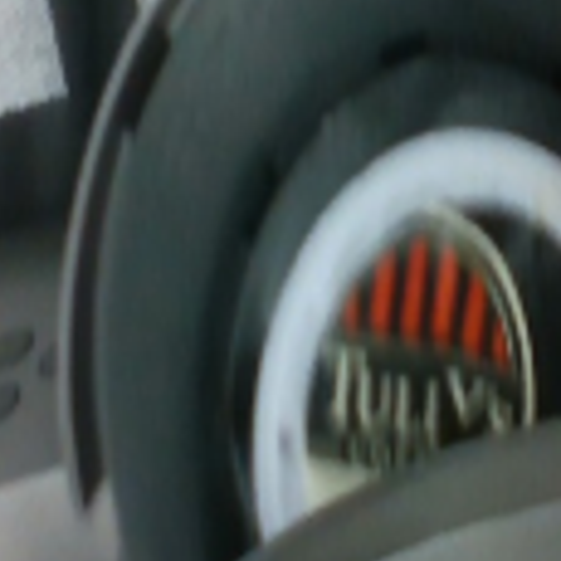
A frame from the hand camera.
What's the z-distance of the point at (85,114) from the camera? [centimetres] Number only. 43.4
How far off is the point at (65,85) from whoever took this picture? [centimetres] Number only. 43.2
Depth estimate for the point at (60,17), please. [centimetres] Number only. 42.5
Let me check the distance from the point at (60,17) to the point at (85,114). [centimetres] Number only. 2.5
